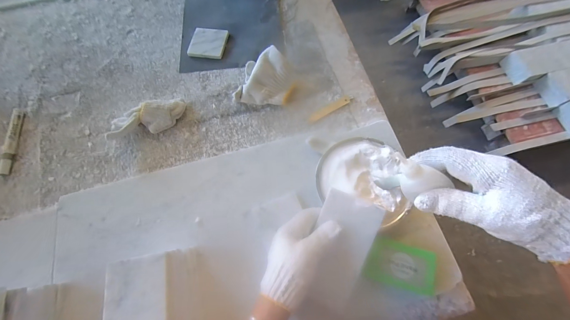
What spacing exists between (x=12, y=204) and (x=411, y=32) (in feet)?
5.596

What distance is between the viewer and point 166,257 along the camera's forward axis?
32.0 cm

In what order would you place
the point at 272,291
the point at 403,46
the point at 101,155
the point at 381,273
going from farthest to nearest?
the point at 403,46 > the point at 101,155 > the point at 381,273 > the point at 272,291

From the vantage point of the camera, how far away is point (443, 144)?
140.5cm

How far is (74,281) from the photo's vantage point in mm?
375

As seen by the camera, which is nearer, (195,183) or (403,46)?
(195,183)

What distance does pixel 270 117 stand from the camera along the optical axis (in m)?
0.484

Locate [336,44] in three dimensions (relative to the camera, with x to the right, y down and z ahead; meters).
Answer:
(0.114, -0.256, 0.541)

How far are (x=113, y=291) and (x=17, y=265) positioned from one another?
0.218 metres

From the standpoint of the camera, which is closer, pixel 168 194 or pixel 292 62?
pixel 168 194

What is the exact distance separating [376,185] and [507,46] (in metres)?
1.479

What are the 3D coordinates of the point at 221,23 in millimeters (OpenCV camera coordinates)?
(-146, -315, 563)

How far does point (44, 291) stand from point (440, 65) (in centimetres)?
169.2

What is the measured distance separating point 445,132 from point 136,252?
1.554 meters

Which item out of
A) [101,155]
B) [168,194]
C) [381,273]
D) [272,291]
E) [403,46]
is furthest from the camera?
[403,46]

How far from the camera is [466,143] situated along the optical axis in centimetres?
134.1

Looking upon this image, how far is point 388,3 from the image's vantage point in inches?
60.15

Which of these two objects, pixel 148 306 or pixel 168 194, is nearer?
pixel 148 306

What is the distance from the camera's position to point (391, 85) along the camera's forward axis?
1451mm

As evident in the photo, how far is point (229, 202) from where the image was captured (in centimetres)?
41.4

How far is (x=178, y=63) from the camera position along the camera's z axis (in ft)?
1.763

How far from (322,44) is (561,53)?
1520mm

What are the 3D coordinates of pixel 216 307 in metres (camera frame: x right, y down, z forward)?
(-0.099, 0.214, 0.354)
